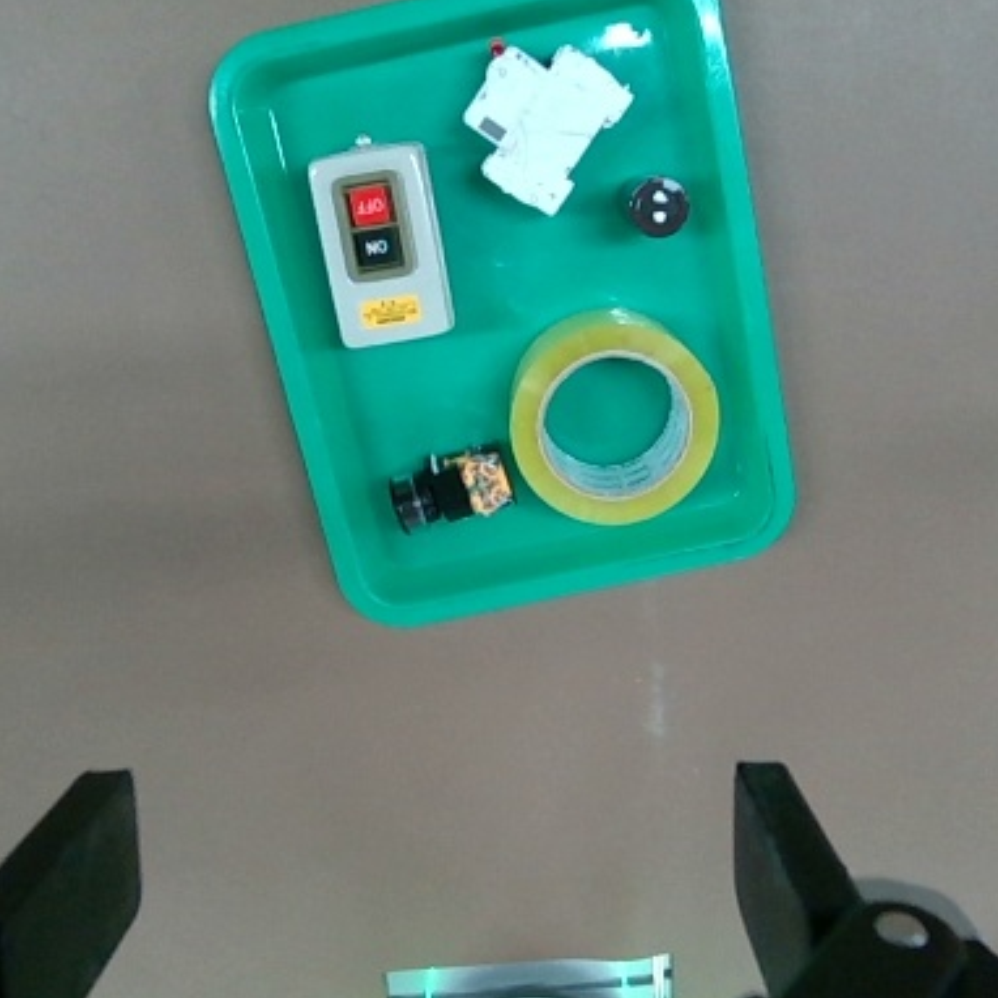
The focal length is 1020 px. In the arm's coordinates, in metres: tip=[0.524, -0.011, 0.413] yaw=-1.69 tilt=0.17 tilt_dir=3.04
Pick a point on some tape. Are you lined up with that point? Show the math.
Tape: pixel (633, 489)
Where the gripper would land: (483, 320)
Offset right in the picture ≈ 0.080 m
Offset up in the picture ≈ -0.087 m
Picture right, in the arm's axes = (cos(yaw), sin(yaw)) = (cos(-1.69), sin(-1.69)) = (-0.119, -0.993)
Picture up, in the arm's axes = (-sin(yaw), cos(yaw)) = (0.993, -0.119)
Move = offset right * picture right + offset up * picture up = 0.080 * (-0.119, -0.993) + (-0.087) * (0.993, -0.119) = (-0.096, -0.069) m
Target = tip + move = (0.524, -0.011) + (-0.096, -0.069) = (0.428, -0.080) m
Distance to move = sqrt((-0.096)^2 + (-0.069)^2) = 0.118 m
Lined up (within 0.02 m)? 0.118 >= 0.02, so no
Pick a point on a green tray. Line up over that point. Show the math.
Green tray: pixel (387, 71)
Where the gripper would land: (483, 320)
Offset right in the picture ≈ -0.048 m
Offset up in the picture ≈ 0.134 m
Picture right, in the arm's axes = (cos(yaw), sin(yaw)) = (cos(-1.69), sin(-1.69)) = (-0.119, -0.993)
Picture up, in the arm's axes = (-sin(yaw), cos(yaw)) = (0.993, -0.119)
Move = offset right * picture right + offset up * picture up = -0.048 * (-0.119, -0.993) + 0.134 * (0.993, -0.119) = (0.139, 0.032) m
Target = tip + move = (0.524, -0.011) + (0.139, 0.032) = (0.663, 0.021) m
Distance to move = sqrt(0.139^2 + 0.032^2) = 0.143 m
Lined up before the move (within 0.02 m)? 0.143 >= 0.02, so no
